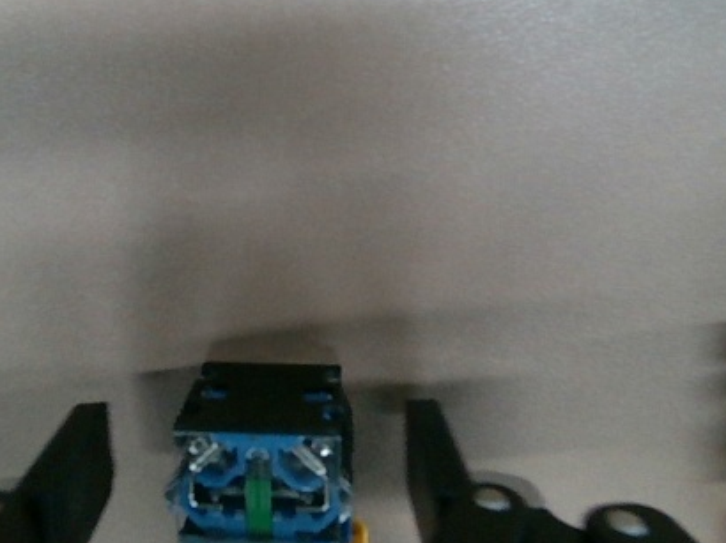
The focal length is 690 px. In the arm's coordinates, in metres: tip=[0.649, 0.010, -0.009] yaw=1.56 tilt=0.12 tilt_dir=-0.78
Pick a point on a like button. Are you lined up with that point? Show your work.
Like button: at (261, 487)
Where the gripper would land: (256, 427)
Error right in the picture ~ 0.006 m
Error up in the picture ~ 0.009 m, after correcting for the viewing angle (in raw pixels, the point is below the landing spot)
Picture right, in the arm's axes = (cos(yaw), sin(yaw)) = (cos(1.56), sin(1.56)) = (0.011, 1.000)
Picture up, in the arm's axes = (-sin(yaw), cos(yaw)) = (-1.000, 0.011)
Move = error right * picture right + error up * picture up = 0.006 * (0.011, 1.000) + 0.009 * (-1.000, 0.011) = (-0.009, 0.006) m
Target = tip + move = (0.649, 0.010) + (-0.009, 0.006) = (0.640, 0.016) m
Length of the move = sqrt((-0.009)**2 + 0.006**2) = 0.011 m
Lined up (within 0.02 m)? 0.011 < 0.02, so yes
